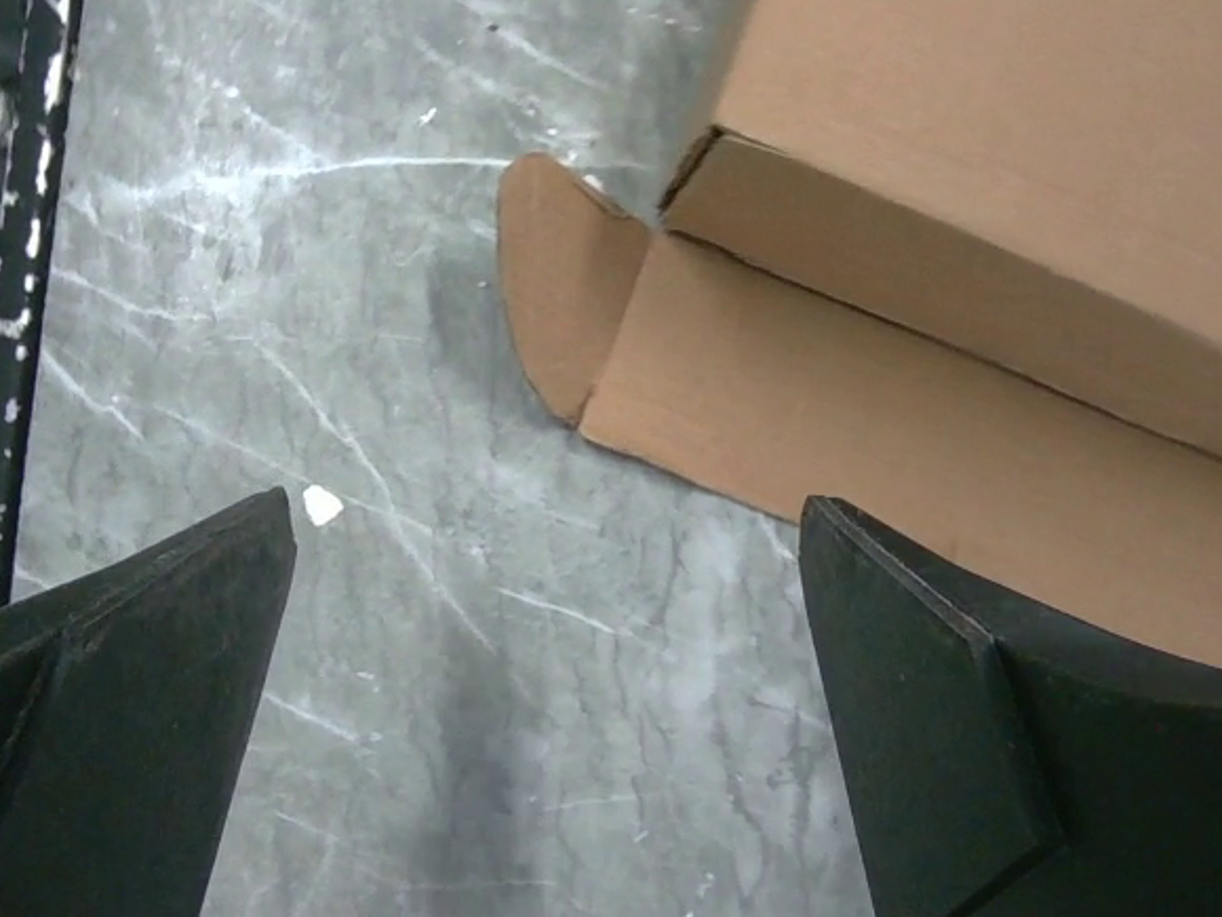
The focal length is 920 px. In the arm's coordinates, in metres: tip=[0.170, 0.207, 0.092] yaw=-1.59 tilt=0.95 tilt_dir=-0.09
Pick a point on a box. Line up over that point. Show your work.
Box: pixel (1033, 304)
Where the gripper would land: (525, 505)
Offset right in the image ≈ 0.110 m
Offset up in the image ≈ 0.045 m
Image right, in the arm's axes = (cos(yaw), sin(yaw)) = (cos(-1.59), sin(-1.59)) = (-0.019, -1.000)
Image up, in the arm's axes = (-sin(yaw), cos(yaw)) = (1.000, -0.019)
Move = offset right · image right + offset up · image up = 0.110 · (-0.019, -1.000) + 0.045 · (1.000, -0.019) = (0.043, -0.111) m
New position = tip + move = (0.170, 0.207) + (0.043, -0.111) = (0.213, 0.096) m
Distance to move = √(0.043² + (-0.111)²) = 0.119 m
Lined up to begin with (within 0.02 m)? 0.119 ≥ 0.02, so no
